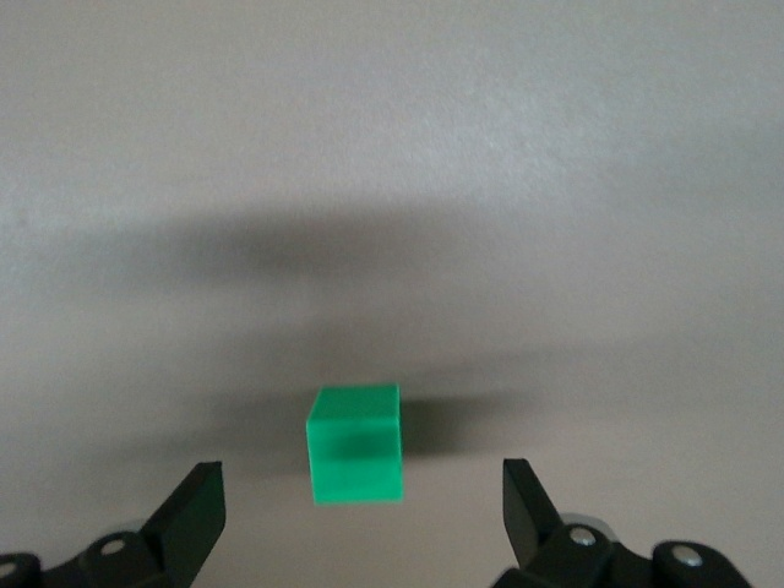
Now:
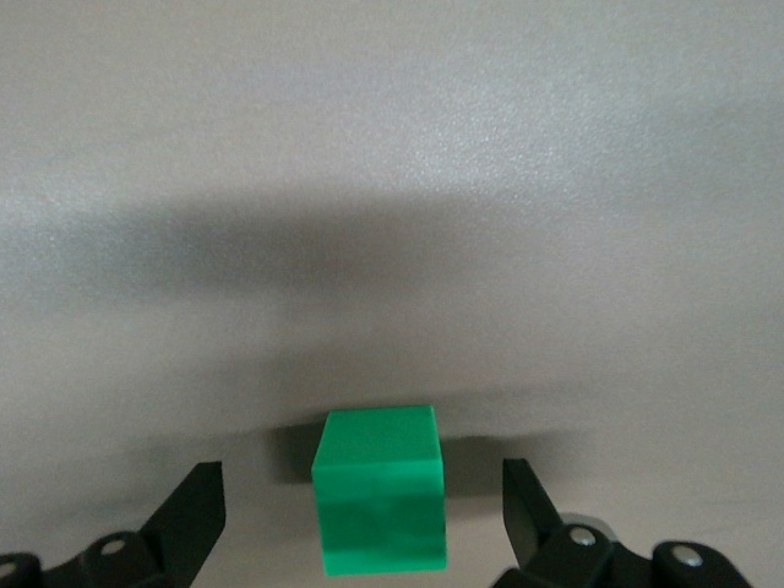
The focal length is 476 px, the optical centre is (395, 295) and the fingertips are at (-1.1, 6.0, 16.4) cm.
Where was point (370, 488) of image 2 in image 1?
[348, 437]
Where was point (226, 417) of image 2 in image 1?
[225, 384]
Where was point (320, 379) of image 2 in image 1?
[308, 352]
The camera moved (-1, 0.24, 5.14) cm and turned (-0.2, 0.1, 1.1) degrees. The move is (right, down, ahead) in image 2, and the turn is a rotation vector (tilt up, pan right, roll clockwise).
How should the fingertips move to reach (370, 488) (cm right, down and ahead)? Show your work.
Match in image 1: (348, 437)
Lens distortion: small
With the camera's turn undone = (348, 437) rotated by (0.2, -0.1, -1.1) degrees = (350, 436)
Disparity in y = 436 - 488 = -52 px
Pixels from centre = 436 - 295 = 141 px
Depth = (focal length · move down - pixels from centre · move ahead) / disparity = (476 · 0.24 - 141 · 5.14) / (-52) = (114.24 - 724.74) / (-52) = -610.5 / (-52) = 11.7 cm
Right of the camera = (x - centre x) · depth / focal length = (370 - 395) · 11.7 / 476 = -0.6 cm
Down from the camera = (y - centre y) · depth / focal length = (488 - 295) · 11.7 / 476 = 4.7 cm
Offset = (right, down, depth) - fingertips = (-0.6, 4.7, 11.7) - (-1.1, 6.0, 16.4) = (0.5, -1.3, -4.7) cm
Is that point where the fingertips would close? maybe
